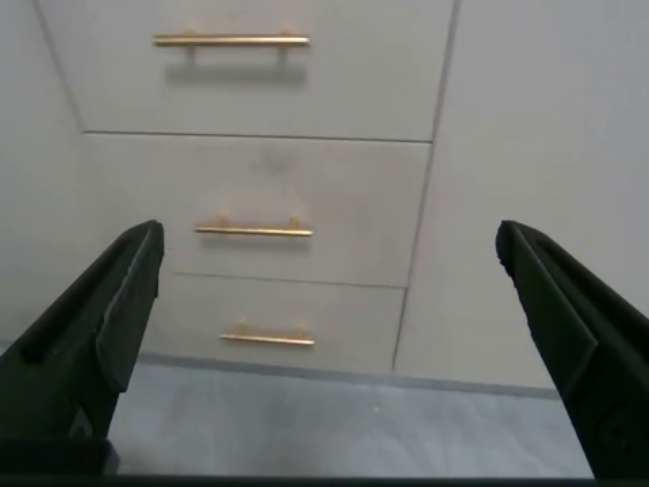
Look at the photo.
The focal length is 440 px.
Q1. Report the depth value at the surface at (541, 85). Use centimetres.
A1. approx. 44.1 cm

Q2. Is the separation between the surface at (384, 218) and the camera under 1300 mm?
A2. yes

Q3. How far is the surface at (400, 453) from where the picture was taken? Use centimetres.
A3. approx. 70.9 cm

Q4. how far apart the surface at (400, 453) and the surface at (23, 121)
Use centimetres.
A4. approx. 70.9 cm

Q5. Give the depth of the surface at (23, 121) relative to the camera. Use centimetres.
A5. approx. 51.1 cm

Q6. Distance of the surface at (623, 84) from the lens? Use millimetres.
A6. approx. 435 mm

